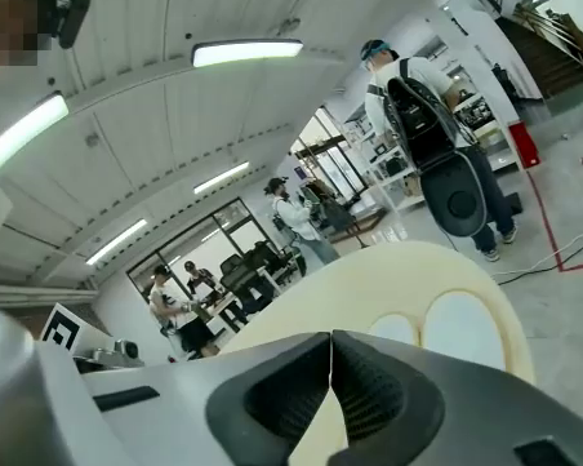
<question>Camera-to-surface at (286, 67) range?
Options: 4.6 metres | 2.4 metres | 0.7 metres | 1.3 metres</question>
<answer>2.4 metres</answer>
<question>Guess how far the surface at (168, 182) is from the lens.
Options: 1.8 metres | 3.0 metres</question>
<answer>3.0 metres</answer>
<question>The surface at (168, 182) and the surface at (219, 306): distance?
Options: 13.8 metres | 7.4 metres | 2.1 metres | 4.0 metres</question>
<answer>2.1 metres</answer>
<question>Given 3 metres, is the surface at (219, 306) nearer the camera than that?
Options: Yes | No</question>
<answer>Yes</answer>
